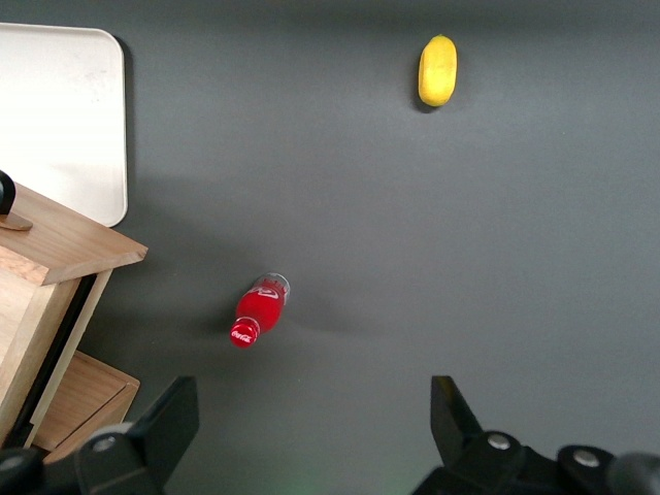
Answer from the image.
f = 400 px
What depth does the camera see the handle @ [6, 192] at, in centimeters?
30.5 cm.
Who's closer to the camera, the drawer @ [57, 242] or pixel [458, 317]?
The drawer @ [57, 242].
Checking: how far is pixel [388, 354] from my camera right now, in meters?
0.616 m.
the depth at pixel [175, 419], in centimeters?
12.3 cm.
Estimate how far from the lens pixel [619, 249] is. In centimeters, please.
59.5 cm.
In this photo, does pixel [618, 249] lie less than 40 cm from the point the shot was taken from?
No.
